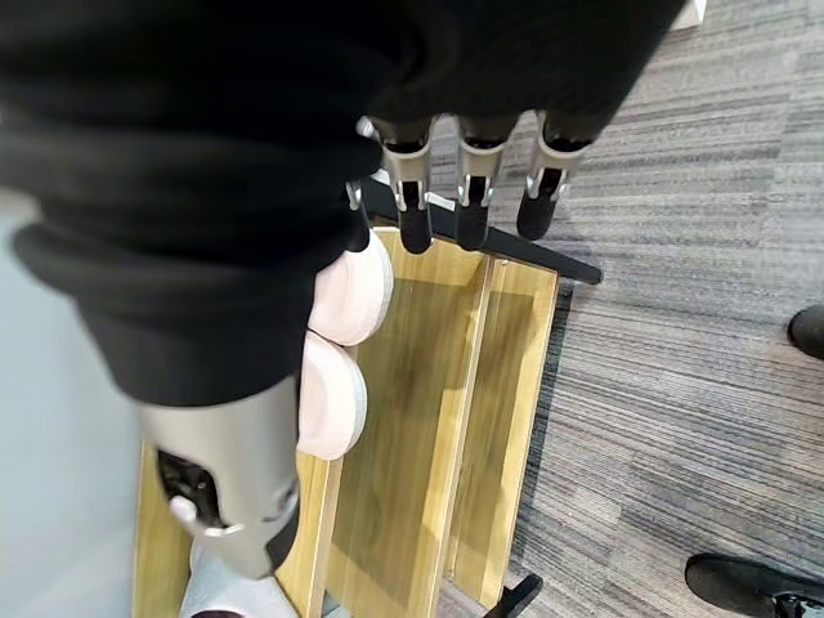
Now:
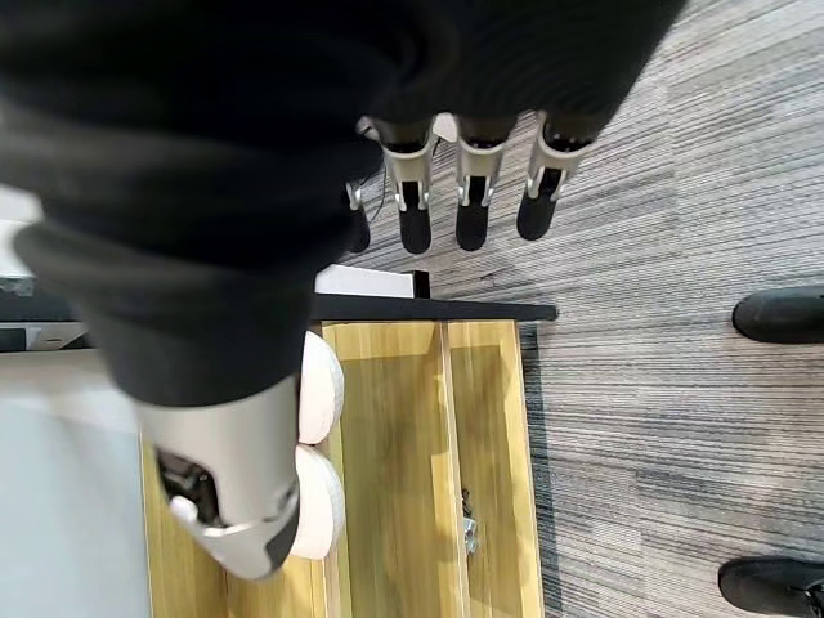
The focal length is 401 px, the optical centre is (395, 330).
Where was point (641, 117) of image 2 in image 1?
[760, 82]
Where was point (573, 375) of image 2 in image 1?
[598, 345]
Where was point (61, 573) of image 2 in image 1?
[58, 418]
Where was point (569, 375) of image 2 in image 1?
[594, 344]
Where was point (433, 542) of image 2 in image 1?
[426, 471]
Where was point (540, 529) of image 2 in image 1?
[523, 482]
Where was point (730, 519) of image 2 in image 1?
[716, 517]
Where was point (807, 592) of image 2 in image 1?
[774, 599]
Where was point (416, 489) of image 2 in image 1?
[420, 419]
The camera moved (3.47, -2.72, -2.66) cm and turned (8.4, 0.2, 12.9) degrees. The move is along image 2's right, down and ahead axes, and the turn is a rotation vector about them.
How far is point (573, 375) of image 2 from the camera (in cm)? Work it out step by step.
In image 1: (598, 345)
Lens distortion: small
Without the rotation = (598, 345) rotated by (-8.4, -0.2, -12.9) degrees = (603, 358)
Disparity in x = 603 - 573 = 30 px
Pixels from centre = 603 - 395 = 208 px
Depth = (focal length · move right - pixels from centre · move ahead) / disparity = (401 · 3.47 - 208 · (-2.66)) / 30 = (1391.47 - (-553.28)) / 30 = 1944.75 / 30 = 64.8 cm
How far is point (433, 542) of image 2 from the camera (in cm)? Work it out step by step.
In image 1: (426, 471)
Lens distortion: small
Without the rotation = (426, 471) rotated by (-8.4, -0.2, -12.9) degrees = (466, 529)
Disparity in x = 466 - 433 = 33 px
Pixels from centre = 466 - 395 = 71 px
Depth = (focal length · move right - pixels from centre · move ahead) / disparity = (401 · 3.47 - 71 · (-2.66)) / 33 = (1391.47 - (-188.86)) / 33 = 1580.33 / 33 = 47.9 cm
